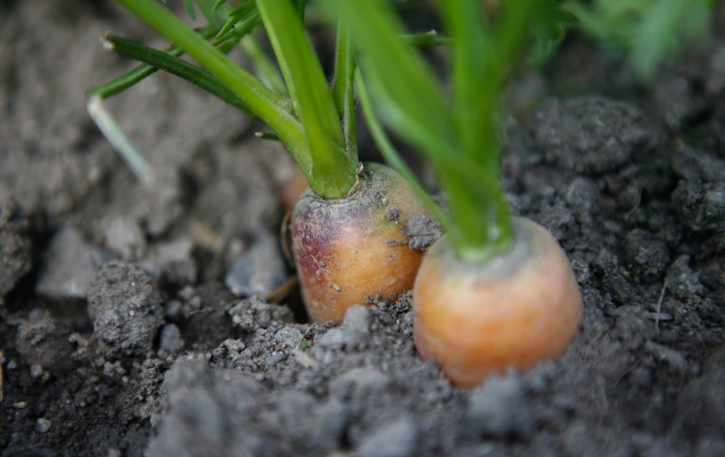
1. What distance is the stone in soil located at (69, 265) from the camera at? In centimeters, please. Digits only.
28.3
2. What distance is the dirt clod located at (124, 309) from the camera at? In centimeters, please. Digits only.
25.0
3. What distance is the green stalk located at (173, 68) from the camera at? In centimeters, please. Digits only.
22.9
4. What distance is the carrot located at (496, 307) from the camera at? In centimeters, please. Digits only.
20.4
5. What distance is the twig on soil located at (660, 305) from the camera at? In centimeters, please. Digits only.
23.4
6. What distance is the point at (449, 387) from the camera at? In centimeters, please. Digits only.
21.3
